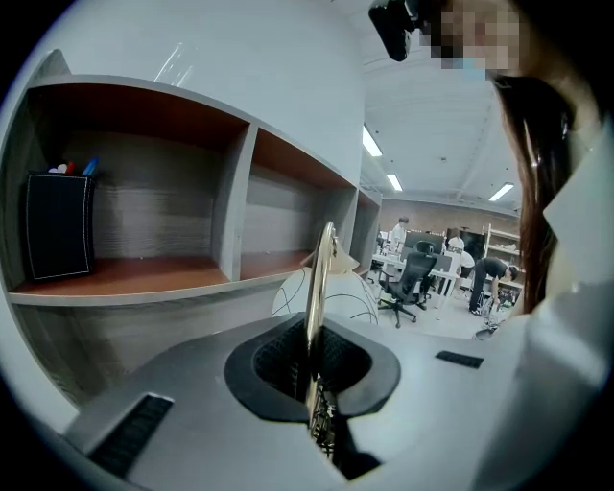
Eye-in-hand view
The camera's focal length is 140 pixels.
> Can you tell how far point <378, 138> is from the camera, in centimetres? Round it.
202 centimetres
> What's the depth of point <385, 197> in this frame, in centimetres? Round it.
418 centimetres
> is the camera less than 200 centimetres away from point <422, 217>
No
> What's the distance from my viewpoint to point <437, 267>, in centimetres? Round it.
167 centimetres
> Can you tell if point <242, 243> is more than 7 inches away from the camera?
Yes
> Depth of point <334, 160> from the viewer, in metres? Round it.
0.48 metres
